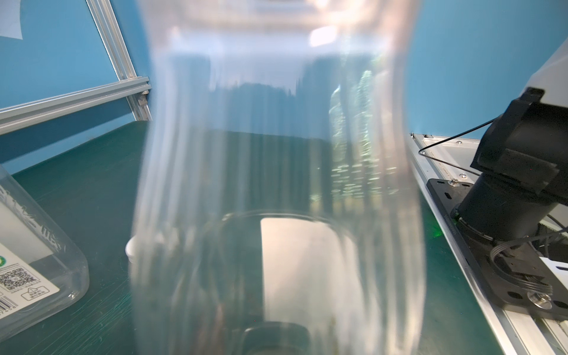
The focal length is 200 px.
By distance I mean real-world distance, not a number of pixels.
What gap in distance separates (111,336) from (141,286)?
0.040 m

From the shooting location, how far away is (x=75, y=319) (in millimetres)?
170

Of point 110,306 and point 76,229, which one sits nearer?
point 110,306

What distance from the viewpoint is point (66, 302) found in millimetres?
163

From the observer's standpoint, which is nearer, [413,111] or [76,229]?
[76,229]

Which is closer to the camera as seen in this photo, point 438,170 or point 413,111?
point 438,170

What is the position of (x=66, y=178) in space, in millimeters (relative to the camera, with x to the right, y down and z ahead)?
(-362, -23, 335)

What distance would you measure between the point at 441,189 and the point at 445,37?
0.279m

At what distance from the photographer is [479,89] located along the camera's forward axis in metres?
0.394

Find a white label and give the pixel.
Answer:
[40,246]

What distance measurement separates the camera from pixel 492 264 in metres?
0.197

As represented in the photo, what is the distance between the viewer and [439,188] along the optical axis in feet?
0.983

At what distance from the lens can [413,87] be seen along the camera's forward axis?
0.420m

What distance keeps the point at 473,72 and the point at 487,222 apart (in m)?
0.333

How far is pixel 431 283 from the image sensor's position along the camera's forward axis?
0.201m

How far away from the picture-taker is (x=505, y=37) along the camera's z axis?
347mm

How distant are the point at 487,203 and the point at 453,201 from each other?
0.070m

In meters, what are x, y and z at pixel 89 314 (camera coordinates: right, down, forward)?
(-0.168, 0.100, 0.173)
